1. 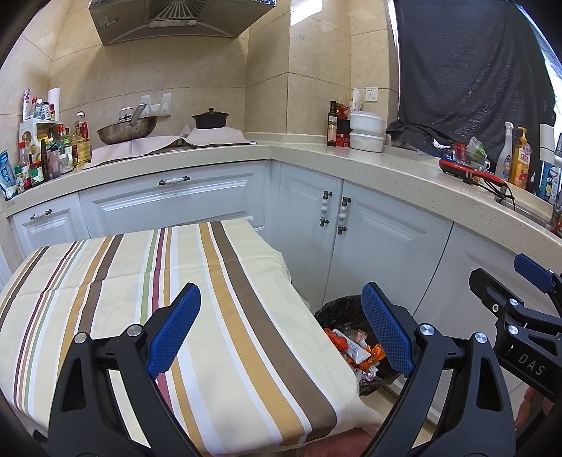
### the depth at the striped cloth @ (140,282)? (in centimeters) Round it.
The camera is 32 cm from the striped cloth @ (140,282).

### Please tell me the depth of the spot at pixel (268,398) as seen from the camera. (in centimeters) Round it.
Close to 18 cm.

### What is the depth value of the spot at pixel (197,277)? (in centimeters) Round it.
The camera is 36 cm from the spot at pixel (197,277).

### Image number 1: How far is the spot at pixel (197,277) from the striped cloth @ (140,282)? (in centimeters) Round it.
Just about 11 cm.

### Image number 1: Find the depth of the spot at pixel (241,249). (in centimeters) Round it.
45 cm.

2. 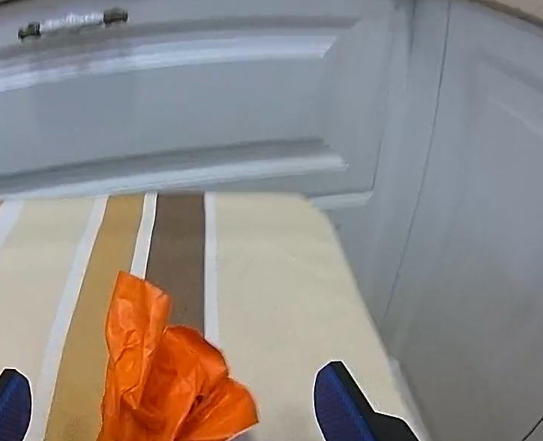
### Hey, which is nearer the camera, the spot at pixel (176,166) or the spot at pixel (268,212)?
Going with the spot at pixel (268,212).

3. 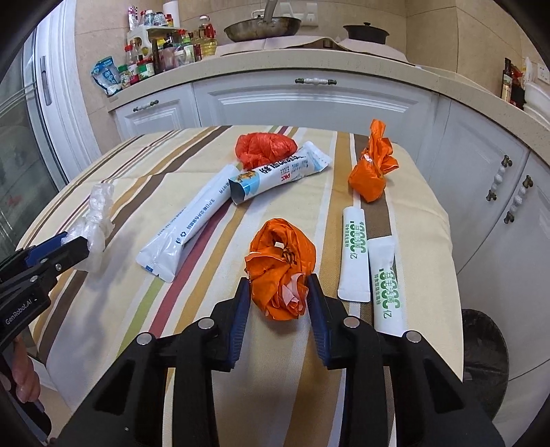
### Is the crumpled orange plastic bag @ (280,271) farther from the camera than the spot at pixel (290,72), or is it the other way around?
That would be the spot at pixel (290,72).

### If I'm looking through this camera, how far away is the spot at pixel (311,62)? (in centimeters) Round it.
Close to 44 cm.

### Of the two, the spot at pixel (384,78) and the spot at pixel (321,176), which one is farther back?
The spot at pixel (384,78) is further away.

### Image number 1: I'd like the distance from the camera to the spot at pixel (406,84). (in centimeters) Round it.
It's 83 cm away.

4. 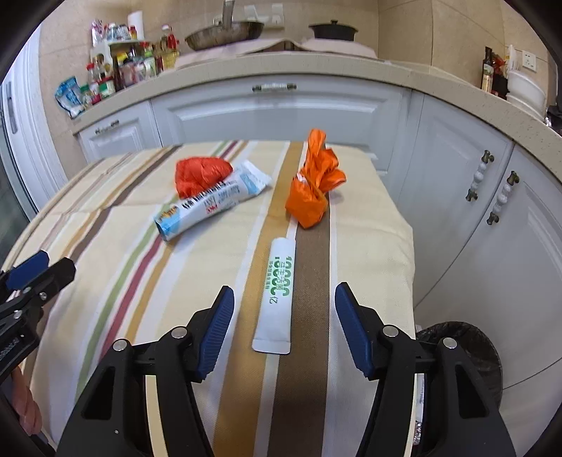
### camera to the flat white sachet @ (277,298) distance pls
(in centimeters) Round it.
Roughly 14 cm from the viewpoint.

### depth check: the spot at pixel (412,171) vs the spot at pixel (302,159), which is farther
The spot at pixel (412,171).

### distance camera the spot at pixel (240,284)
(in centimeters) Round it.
Close to 16 cm.

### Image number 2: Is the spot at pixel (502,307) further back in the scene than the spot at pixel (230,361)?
Yes

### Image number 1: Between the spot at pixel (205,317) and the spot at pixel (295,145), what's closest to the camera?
Should be the spot at pixel (205,317).

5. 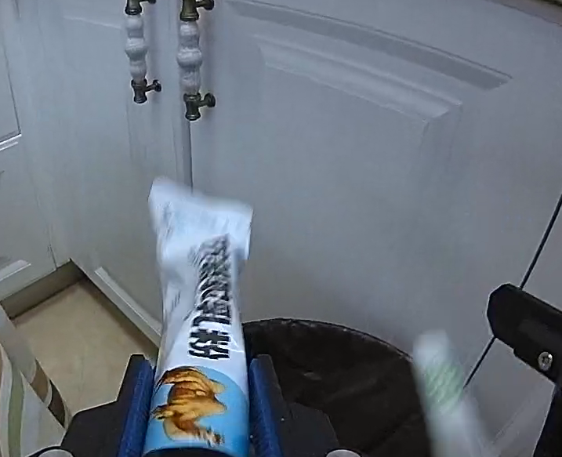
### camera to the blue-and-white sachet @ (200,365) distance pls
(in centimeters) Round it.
Estimated at 11 cm.

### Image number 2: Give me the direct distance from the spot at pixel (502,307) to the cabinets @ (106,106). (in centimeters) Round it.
Roughly 50 cm in a straight line.

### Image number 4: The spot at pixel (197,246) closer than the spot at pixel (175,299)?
No

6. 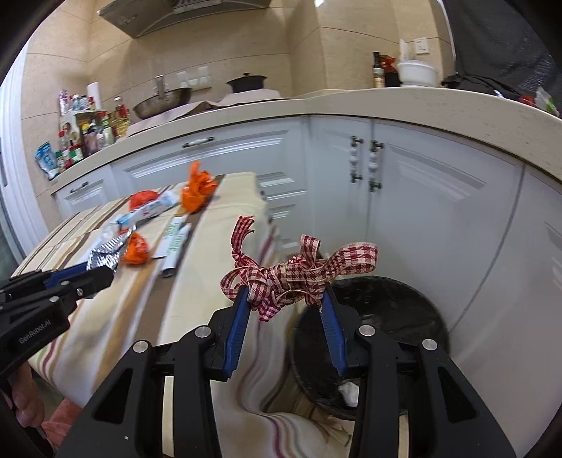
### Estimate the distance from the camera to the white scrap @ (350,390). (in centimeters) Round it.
I'd say 30 cm.

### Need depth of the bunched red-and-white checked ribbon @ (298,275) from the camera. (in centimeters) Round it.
11 cm from the camera.

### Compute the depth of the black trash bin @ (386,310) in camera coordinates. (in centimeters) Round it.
Maybe 39 cm.

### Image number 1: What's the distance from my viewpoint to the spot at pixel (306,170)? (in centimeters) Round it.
73 cm or so.

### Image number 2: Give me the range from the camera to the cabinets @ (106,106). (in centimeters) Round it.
That's 49 cm.

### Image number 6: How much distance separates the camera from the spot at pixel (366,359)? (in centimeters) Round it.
I'd estimate 7 cm.

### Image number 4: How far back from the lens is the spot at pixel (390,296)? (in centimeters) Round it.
Roughly 14 cm from the viewpoint.

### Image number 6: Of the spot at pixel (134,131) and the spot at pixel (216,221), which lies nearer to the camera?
Looks like the spot at pixel (216,221).

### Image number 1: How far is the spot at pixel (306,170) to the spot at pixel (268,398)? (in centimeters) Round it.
About 68 cm, straight-line.

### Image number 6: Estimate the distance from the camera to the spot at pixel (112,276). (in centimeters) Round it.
Approximately 13 cm.

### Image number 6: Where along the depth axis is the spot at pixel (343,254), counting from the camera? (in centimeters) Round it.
10 cm or so.

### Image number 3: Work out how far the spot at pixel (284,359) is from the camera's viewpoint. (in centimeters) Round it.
The camera is 11 cm from the spot at pixel (284,359).

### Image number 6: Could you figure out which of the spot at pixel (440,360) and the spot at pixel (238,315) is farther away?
The spot at pixel (238,315) is more distant.

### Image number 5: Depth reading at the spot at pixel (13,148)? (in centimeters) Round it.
Close to 72 cm.

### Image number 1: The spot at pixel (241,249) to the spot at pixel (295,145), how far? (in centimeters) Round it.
Roughly 56 cm.

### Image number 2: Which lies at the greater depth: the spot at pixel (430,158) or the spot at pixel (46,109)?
The spot at pixel (430,158) is more distant.

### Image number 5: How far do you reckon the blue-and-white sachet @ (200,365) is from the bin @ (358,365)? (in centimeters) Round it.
Approximately 31 cm.

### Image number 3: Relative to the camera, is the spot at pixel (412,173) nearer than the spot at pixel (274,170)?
No

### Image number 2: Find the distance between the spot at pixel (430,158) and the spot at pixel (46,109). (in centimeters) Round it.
Best guess: 48 cm.

